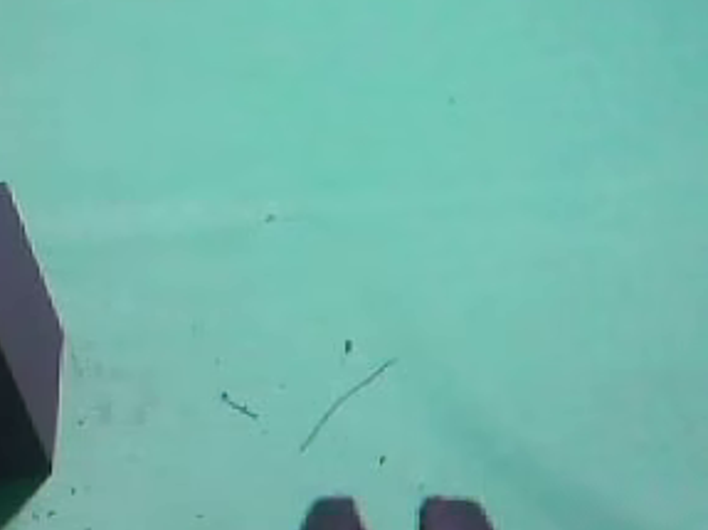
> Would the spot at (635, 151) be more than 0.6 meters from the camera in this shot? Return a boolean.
False
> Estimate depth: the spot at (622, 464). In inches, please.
Roughly 11.1 inches
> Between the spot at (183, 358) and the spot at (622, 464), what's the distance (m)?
Roughly 0.120 meters
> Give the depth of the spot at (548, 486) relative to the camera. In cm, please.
Roughly 27.9 centimeters
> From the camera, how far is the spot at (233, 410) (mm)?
Roughly 312 millimeters
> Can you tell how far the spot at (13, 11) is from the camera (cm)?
Roughly 52.4 centimeters
